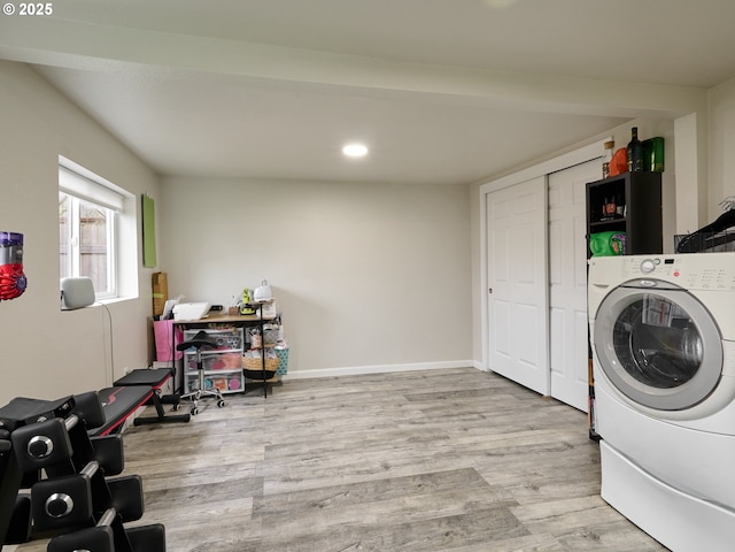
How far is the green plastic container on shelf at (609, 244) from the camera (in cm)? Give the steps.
Edge pixels: (588, 243), (625, 243)
Real size ≈ 23.9 cm
Apparent size = 625 − 588 = 37 px
Focal length ≈ 390 px
Distance = focal length × real size / apparent size = 390 × 23.9 / 37 = 251.9 cm
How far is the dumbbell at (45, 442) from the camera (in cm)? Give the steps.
Edge pixels: (13, 452), (69, 438)
Real size ≈ 15.4 cm
Apparent size = √((69 − 13)² + (452 − 438)²) = 58 px
Distance = focal length × real size / apparent size = 390 × 15.4 / 58 = 103.6 cm
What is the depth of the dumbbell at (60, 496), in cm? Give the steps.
Edge pixels: (96, 464), (32, 534)
Real size ≈ 25.0 cm
Apparent size = √((96 − 32)² + (534 − 464)²) = 95 px
Distance = focal length × real size / apparent size = 390 × 25.0 / 95 = 102.6 cm
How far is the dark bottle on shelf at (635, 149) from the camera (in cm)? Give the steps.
Edge pixels: (634, 126), (635, 171)
Real size ≈ 28.6 cm
Apparent size = √((635 − 634)² + (171 − 126)²) = 45 px
Distance = focal length × real size / apparent size = 390 × 28.6 / 45 = 247.9 cm
